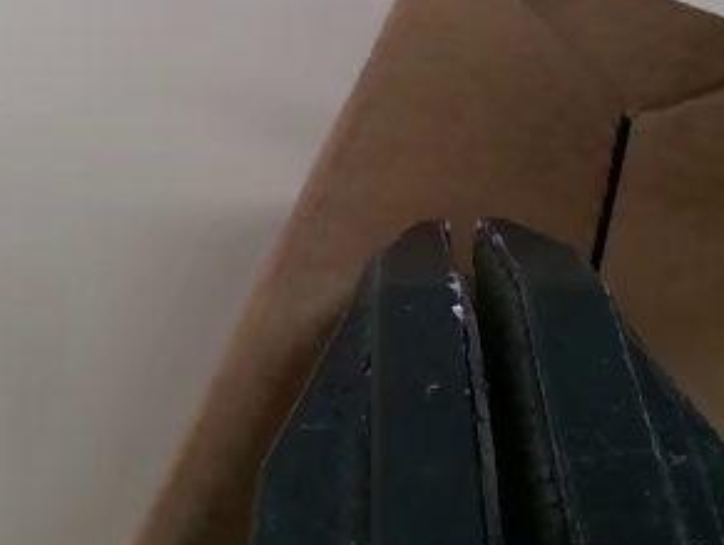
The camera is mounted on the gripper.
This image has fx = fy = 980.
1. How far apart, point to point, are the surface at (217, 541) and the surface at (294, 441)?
19 mm
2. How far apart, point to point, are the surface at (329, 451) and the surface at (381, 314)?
13 mm
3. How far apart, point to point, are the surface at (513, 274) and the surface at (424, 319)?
9 mm
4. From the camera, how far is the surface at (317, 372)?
73 mm
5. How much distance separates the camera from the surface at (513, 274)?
77 mm
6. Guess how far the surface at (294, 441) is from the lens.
67 mm
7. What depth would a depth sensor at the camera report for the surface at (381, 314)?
74 mm
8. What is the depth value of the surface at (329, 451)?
65 mm
